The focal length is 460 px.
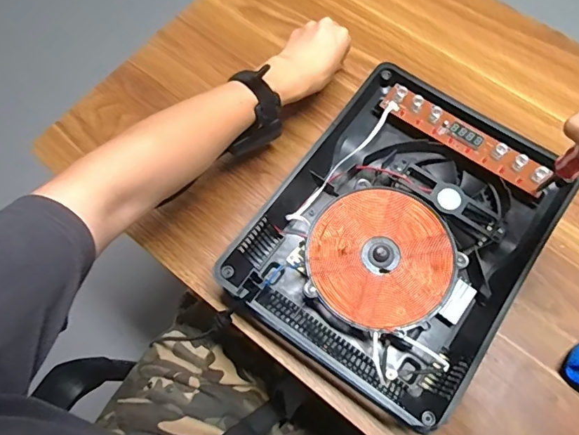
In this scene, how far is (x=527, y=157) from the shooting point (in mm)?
515

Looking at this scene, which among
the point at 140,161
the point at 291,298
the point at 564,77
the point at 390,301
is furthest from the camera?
the point at 564,77

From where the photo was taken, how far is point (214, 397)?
656 mm

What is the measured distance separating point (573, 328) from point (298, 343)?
30.7 cm

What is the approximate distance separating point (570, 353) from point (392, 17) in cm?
51.5

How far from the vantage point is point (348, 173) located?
55.1 cm

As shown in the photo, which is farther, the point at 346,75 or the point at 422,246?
the point at 346,75

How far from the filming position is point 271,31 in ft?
2.312

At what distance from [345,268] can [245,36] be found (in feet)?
1.335

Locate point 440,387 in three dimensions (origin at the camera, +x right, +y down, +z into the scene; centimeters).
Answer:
(15.3, 17.2, 46.2)

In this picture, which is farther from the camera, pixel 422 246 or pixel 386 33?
pixel 386 33

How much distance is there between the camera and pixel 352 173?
1.810 feet

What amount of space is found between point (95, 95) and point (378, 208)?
1.380ft

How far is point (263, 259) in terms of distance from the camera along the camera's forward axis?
0.540 m

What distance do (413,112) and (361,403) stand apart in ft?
1.111

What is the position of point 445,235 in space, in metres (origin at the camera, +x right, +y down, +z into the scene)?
(0.168, 0.020, 0.495)

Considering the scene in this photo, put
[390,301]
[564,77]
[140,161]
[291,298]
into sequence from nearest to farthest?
[140,161], [390,301], [291,298], [564,77]

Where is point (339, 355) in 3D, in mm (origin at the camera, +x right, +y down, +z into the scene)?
(55, 151, 504)

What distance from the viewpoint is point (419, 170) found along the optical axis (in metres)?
0.534

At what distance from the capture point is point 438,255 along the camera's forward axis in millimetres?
487

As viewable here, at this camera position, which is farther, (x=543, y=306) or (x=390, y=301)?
(x=543, y=306)

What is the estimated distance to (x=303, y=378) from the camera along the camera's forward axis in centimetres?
50.4

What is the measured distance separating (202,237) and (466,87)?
41.3 cm
